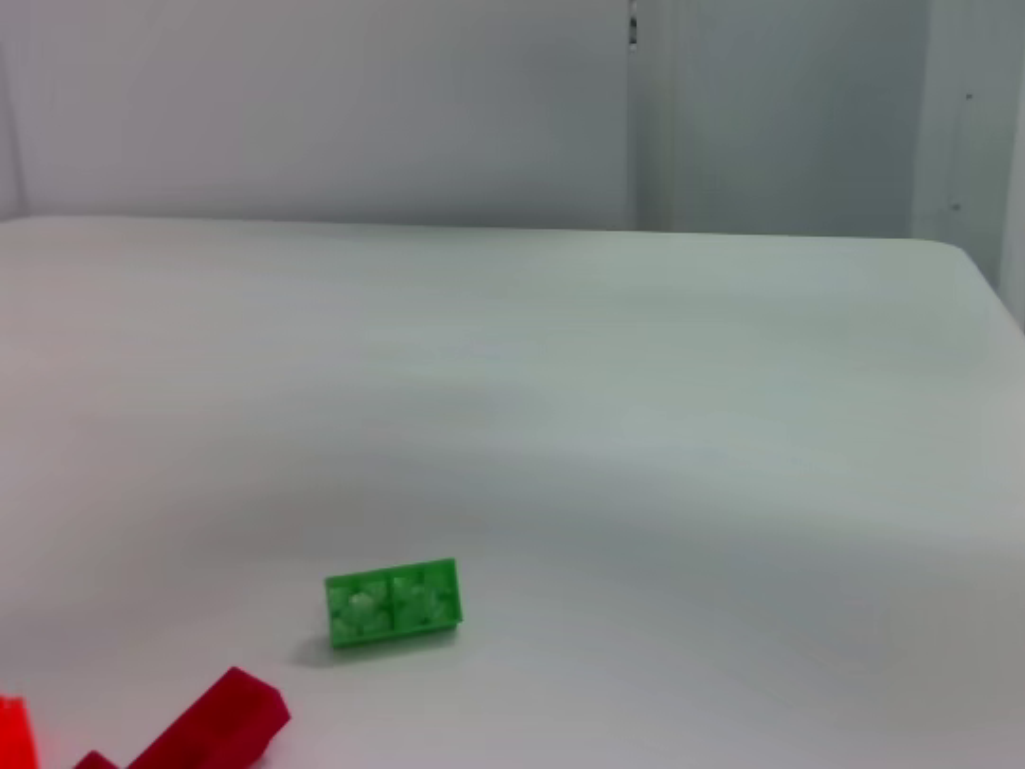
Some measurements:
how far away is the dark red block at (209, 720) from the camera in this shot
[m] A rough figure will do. 0.24 m
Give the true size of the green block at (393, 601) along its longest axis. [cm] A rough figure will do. 3 cm
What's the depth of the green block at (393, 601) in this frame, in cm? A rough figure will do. 28 cm
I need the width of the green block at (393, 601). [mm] 17 mm
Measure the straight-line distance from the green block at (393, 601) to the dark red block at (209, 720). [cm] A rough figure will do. 6 cm
